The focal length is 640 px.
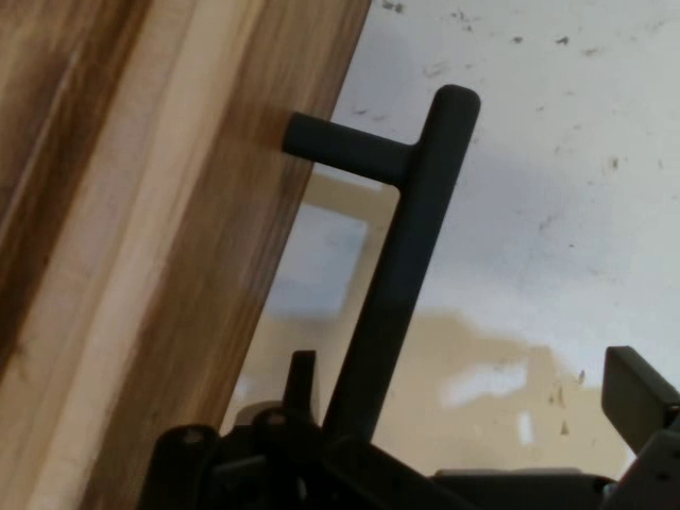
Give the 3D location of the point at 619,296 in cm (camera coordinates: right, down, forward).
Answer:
(10.8, 1.7, 25.1)

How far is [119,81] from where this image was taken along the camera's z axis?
15.2 centimetres

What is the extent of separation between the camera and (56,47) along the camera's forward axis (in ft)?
0.455

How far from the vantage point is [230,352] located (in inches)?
8.97

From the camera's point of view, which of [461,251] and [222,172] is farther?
[461,251]

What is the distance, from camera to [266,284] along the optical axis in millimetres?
247

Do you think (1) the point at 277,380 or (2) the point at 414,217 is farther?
(1) the point at 277,380

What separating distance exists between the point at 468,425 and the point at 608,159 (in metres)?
0.120

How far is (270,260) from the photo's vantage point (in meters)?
0.242

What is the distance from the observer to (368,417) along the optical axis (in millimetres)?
184

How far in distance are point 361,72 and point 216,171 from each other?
0.140 metres

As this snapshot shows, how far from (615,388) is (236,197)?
0.112 m

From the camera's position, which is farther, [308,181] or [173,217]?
[308,181]

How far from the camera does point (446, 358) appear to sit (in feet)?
0.834

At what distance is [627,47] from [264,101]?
17.2cm

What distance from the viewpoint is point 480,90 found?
272 mm

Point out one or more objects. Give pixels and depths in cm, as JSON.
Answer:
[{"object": "handle", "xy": [413, 243], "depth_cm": 19.0}]

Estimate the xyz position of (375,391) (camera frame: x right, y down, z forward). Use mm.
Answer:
(10, 39, 185)
